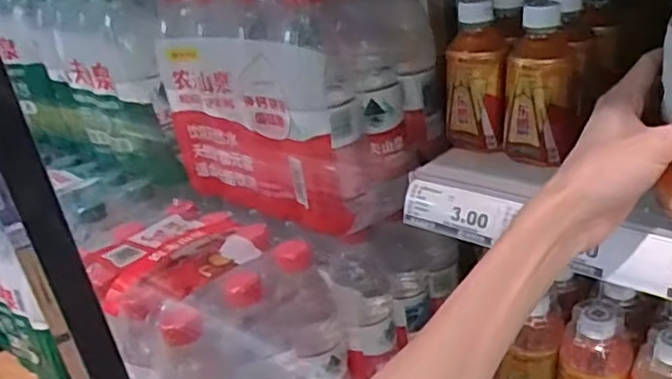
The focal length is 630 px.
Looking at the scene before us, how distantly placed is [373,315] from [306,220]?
11.9 cm

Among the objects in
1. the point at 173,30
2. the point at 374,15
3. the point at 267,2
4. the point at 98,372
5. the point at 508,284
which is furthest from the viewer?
the point at 173,30

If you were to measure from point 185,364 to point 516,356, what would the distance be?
29.9 centimetres

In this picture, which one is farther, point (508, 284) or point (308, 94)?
point (308, 94)

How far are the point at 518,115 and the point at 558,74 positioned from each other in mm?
48

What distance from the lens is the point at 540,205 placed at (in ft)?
1.201

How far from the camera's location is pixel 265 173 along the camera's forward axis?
628 millimetres

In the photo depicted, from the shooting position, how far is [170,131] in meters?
0.737

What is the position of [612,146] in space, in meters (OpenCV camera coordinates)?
(0.165, -0.026, 0.363)

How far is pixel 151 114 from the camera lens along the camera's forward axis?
729 mm

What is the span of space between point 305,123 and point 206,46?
14.6 cm

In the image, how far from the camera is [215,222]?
2.145 ft

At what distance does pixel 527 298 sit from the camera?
36.5cm

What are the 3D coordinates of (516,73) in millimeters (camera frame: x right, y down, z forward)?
(152, -98, 525)

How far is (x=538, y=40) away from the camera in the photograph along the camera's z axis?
51.8 cm

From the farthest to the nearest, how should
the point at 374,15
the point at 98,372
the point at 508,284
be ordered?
the point at 374,15, the point at 98,372, the point at 508,284

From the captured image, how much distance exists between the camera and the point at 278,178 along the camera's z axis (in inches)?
24.34

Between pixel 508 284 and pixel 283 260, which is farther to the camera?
pixel 283 260

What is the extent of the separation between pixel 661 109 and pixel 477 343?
0.197 m

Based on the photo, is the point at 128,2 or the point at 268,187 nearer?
the point at 268,187

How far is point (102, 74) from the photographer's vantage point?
2.487 feet

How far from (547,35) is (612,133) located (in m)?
0.177

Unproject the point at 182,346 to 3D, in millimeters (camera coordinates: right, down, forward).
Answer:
(-120, 124, 512)
